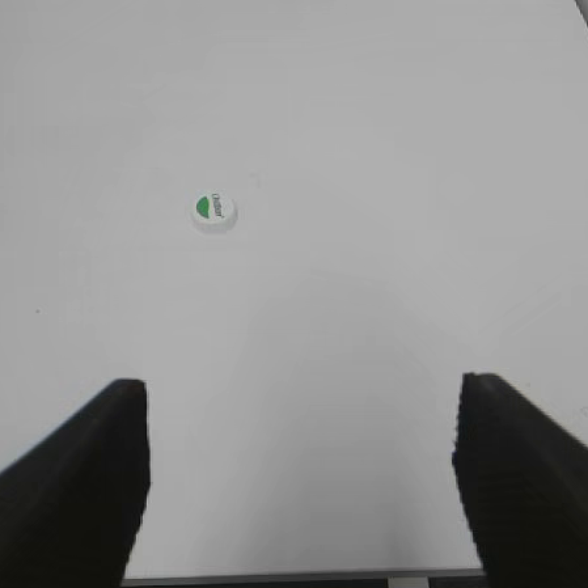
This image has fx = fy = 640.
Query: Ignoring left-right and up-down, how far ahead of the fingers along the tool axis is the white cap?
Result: 334 millimetres
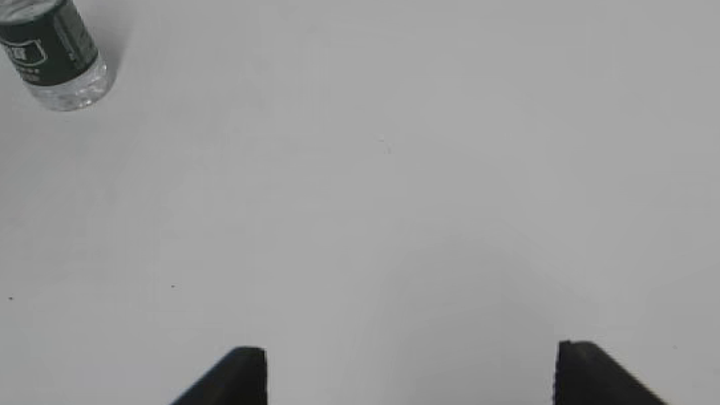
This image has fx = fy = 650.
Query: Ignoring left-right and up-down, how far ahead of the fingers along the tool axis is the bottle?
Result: 366 millimetres
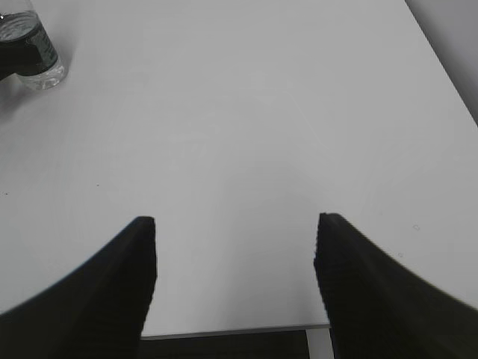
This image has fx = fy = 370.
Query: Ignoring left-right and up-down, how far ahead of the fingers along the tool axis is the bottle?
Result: 367 millimetres
